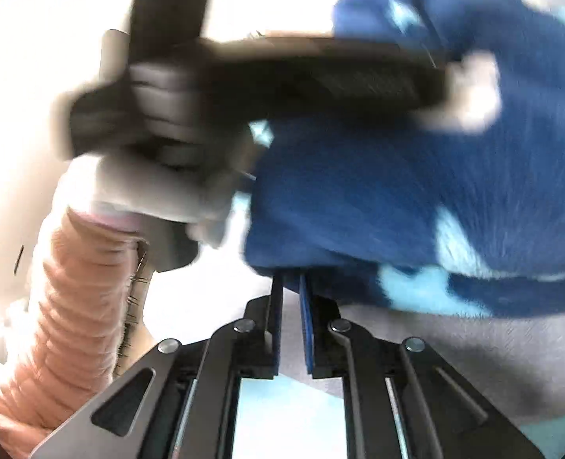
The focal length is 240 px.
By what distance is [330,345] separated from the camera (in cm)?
7.7

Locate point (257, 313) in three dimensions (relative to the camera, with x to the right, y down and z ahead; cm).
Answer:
(-1.0, 3.5, 9.6)

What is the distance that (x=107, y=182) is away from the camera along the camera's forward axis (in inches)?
3.25

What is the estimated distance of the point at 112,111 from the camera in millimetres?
64

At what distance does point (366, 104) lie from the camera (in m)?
0.076

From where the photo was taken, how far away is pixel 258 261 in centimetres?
12.8

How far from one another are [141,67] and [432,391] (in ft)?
0.433

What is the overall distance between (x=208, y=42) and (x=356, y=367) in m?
0.112

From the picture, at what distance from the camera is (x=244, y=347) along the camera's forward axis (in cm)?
7.7

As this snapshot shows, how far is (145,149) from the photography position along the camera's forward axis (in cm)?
8.6

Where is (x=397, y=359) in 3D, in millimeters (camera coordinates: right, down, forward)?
(38, 44, 67)

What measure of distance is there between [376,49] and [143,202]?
0.359 ft

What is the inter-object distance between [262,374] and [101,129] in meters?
0.106

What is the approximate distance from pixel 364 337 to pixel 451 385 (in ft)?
0.115

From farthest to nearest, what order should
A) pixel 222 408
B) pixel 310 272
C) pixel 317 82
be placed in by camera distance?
1. pixel 310 272
2. pixel 317 82
3. pixel 222 408

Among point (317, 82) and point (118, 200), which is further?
point (118, 200)

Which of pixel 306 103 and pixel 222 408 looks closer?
pixel 222 408

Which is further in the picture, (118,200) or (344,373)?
(118,200)

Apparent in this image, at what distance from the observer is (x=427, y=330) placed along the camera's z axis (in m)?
0.102

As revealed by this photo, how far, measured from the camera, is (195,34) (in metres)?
0.059

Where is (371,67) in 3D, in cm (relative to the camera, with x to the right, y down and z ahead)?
(3.1, -5.5, 6.6)

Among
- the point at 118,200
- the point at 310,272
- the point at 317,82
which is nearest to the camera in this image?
the point at 317,82

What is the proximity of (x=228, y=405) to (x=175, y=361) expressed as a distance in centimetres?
2.6
